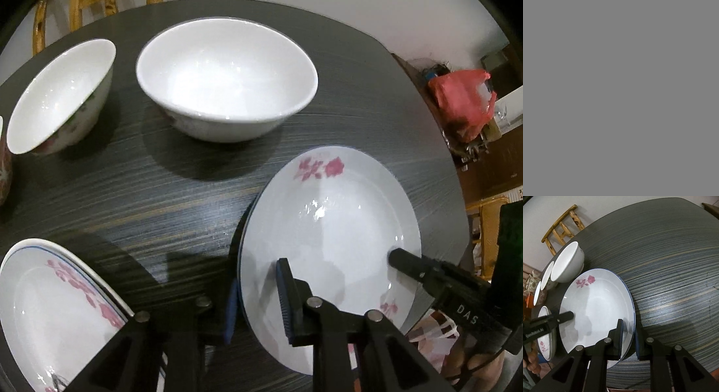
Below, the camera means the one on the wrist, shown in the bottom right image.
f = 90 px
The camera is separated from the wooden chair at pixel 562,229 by 427 millimetres.
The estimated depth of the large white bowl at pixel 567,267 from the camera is 156 millimetres.
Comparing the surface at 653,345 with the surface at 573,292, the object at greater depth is the surface at 573,292.
